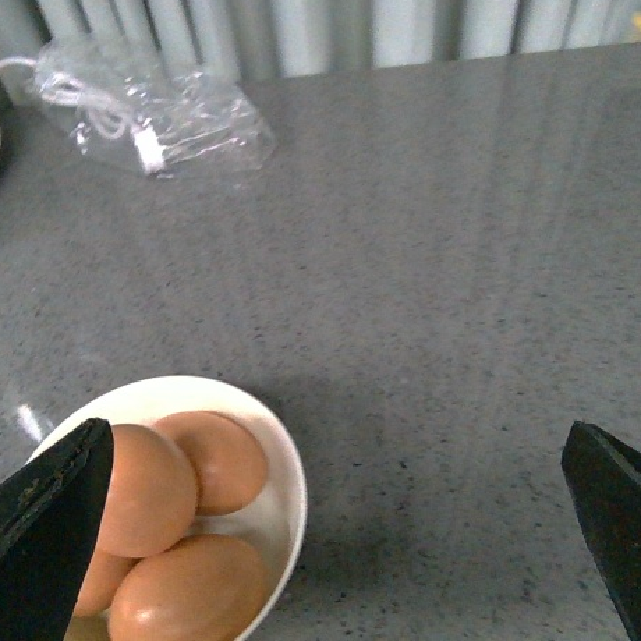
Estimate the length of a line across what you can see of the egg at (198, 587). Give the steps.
Actual size ~ 5.3 cm
Opposite edges: (119, 587), (266, 587)
Apparent size = 266 - 119 = 147 px
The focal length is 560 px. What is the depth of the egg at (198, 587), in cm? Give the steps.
Depth = focal length * actual size / apparent size = 560 * 5.3 / 147 = 20.2 cm
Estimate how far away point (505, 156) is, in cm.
41.1
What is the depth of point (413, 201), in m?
0.391
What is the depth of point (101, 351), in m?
0.332
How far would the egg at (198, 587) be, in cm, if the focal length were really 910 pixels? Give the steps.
Depth = focal length * actual size / apparent size = 910 * 5.3 / 147 = 32.8 cm
